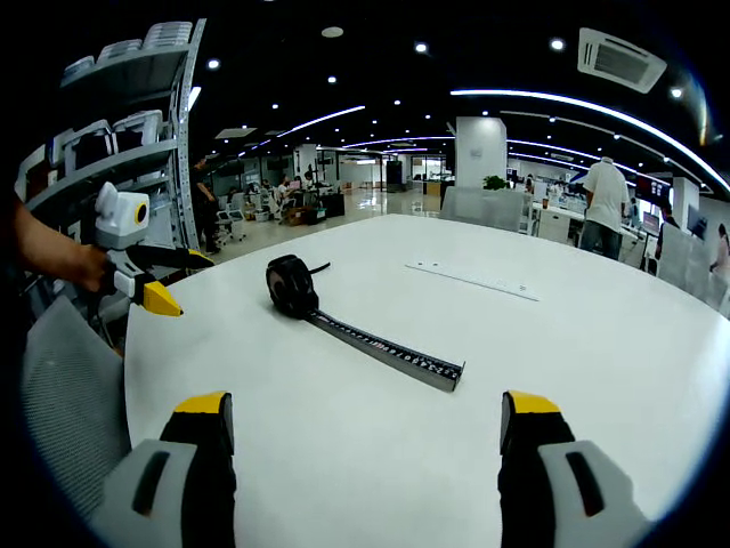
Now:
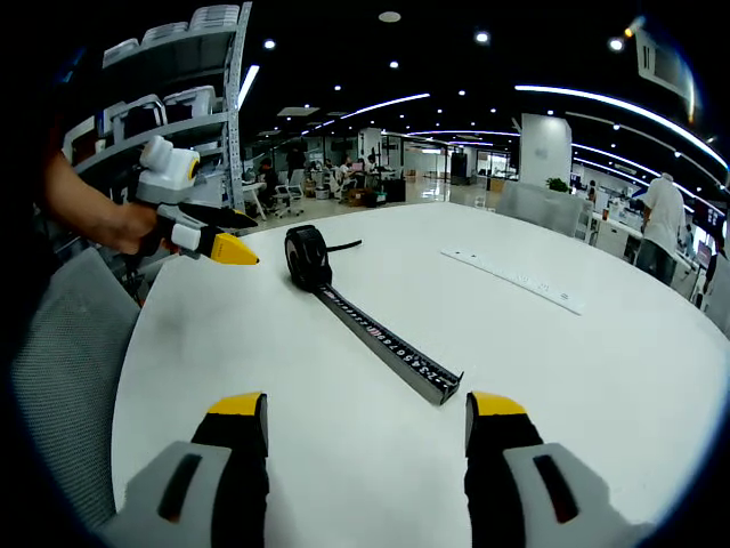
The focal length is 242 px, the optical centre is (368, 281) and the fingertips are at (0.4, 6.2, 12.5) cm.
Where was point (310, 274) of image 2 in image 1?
[298, 302]
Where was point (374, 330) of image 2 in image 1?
[377, 344]
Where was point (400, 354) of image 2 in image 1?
[408, 359]
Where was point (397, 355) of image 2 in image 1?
[405, 360]
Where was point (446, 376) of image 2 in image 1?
[451, 368]
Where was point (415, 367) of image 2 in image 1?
[424, 366]
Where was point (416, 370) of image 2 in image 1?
[426, 369]
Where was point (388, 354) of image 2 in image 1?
[396, 361]
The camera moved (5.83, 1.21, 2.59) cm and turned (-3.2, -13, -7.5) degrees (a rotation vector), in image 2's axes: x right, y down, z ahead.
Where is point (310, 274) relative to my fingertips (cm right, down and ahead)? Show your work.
Match in image 1: (298, 302)
Lens distortion: small
Corrected for the turn = (298, 302) rotated by (3.2, 13, 7.5) degrees = (354, 282)
Parallax in x = 354 - 310 = 44 px
Pixels from centre = 354 - 368 = -14 px
Depth = (focal length * move right - pixels from centre * move ahead) / parallax = (242 * 5.83 - (-14) * 2.59) / 44 = (1410.86 - (-36.26)) / 44 = 1447.12 / 44 = 32.9 cm
Right of the camera ≈ -8.1 cm
Down from the camera ≈ -1.0 cm
Offset = (right, down, depth) - fingertips = (-8.1, -1.0, 32.9) - (0.4, 6.2, 12.5) = (-8.5, -7.2, 20.4) cm
Between the fingers? no
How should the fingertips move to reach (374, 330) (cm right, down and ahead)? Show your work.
Match in image 1: (377, 344)
Lens distortion: small
Corrected for the turn = (377, 344) rotated by (3.2, 13, 7.5) degrees = (425, 336)
Parallax in x = 425 - 374 = 51 px
Pixels from centre = 425 - 368 = 57 px
Depth = (focal length * move right - pixels from centre * move ahead) / parallax = (242 * 5.83 - 57 * 2.59) / 51 = (1410.86 - 147.63) / 51 = 1263.23 / 51 = 24.8 cm
Right of the camera = (x - centre x) * depth / focal length = (374 - 368) * 24.8 / 242 = 0.6 cm
Down from the camera = (y - centre y) * depth / focal length = (330 - 281) * 24.8 / 242 = 5.0 cm
Offset = (right, down, depth) - fingertips = (0.6, 5.0, 24.8) - (0.4, 6.2, 12.5) = (0.2, -1.2, 12.3) cm
Between the fingers? no
